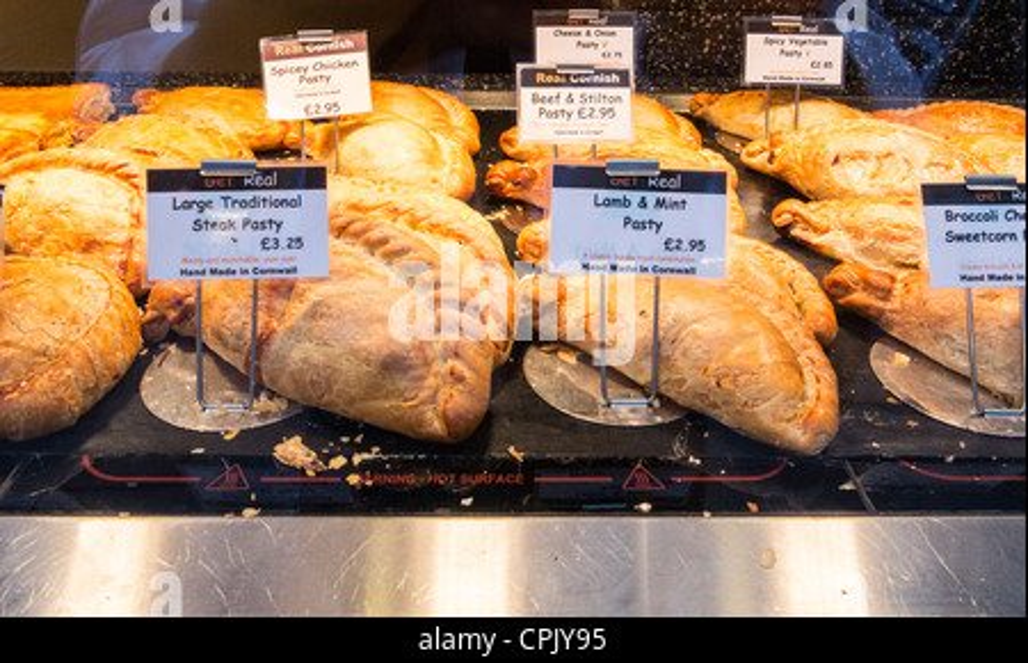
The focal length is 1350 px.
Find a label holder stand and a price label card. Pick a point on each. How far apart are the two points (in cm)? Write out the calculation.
Label holder stand: pixel (199, 302), depth ≈ 69.0 cm
Price label card: pixel (638, 222), depth ≈ 66.6 cm
Difference in the image plane ≈ 22.5 cm
Depth difference = 69.0 − 66.6 = 2.4 cm
Straight-line distance = √(difference in the image plane² + depth difference²) = √(22.5² + 2.4²) = 22.6 cm
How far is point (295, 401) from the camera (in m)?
0.72
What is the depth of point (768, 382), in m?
0.69
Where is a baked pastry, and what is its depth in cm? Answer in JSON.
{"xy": [373, 316], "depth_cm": 69.1}
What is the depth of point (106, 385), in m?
0.71
